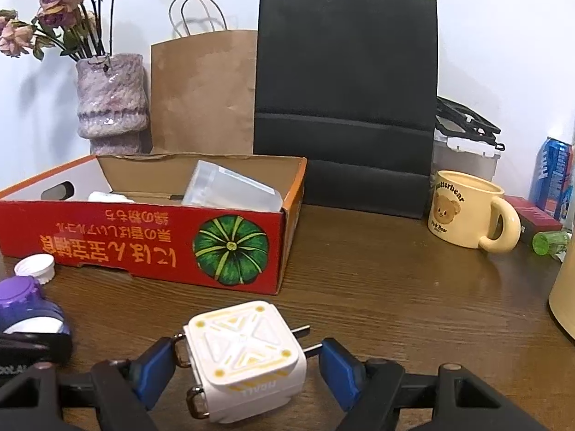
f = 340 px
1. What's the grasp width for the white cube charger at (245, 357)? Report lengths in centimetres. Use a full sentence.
Measured across, the white cube charger at (245, 357) comes to 4.0 centimetres.
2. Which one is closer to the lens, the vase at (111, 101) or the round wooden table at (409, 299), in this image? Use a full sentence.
Checking the vase at (111, 101) against the round wooden table at (409, 299), the one with less depth is the round wooden table.
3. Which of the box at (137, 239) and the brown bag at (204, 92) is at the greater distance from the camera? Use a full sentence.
Between the box at (137, 239) and the brown bag at (204, 92), the greater distance from the camera belongs to the brown bag.
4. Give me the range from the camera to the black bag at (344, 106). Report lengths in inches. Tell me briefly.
The black bag at (344, 106) sits 16.5 inches from the camera.
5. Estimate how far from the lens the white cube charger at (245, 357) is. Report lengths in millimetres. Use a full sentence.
In camera coordinates, the white cube charger at (245, 357) has a depth of 119 millimetres.
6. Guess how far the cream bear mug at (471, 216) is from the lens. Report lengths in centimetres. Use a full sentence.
The distance from the camera to the cream bear mug at (471, 216) is 34.8 centimetres.
